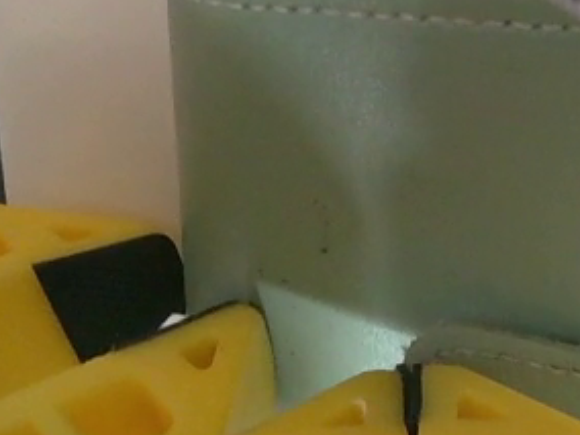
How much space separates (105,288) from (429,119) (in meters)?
0.059

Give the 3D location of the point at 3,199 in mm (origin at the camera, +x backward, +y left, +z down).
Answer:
(-147, 49, -4)

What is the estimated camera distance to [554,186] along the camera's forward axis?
0.089 m

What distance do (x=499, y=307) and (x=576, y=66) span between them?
32 mm

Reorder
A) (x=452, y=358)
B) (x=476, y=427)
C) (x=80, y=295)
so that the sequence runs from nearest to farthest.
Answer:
(x=476, y=427) → (x=452, y=358) → (x=80, y=295)

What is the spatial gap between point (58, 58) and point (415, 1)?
2.60 inches

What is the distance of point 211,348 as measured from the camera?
11.0 centimetres

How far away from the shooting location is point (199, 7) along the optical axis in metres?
0.100

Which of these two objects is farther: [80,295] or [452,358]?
[80,295]

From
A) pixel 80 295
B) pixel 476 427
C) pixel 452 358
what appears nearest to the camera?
pixel 476 427

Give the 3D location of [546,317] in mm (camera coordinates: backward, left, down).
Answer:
(-97, -31, 12)

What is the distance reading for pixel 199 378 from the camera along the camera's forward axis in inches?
4.07

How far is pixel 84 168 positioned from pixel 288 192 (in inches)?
1.84

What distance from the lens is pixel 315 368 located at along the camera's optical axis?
11.6 cm

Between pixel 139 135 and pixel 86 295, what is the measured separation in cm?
2.6

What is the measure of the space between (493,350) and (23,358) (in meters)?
0.066

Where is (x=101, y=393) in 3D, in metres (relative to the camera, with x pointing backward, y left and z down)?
(-0.100, 0.021, 0.020)

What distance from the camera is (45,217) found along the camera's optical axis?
13.4 cm

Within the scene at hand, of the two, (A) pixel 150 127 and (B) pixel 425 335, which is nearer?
(B) pixel 425 335

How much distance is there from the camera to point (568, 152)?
87mm

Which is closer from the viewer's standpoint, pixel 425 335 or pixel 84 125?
pixel 425 335

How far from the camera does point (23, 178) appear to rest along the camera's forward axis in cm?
14.3

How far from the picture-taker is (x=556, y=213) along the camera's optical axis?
0.091 m
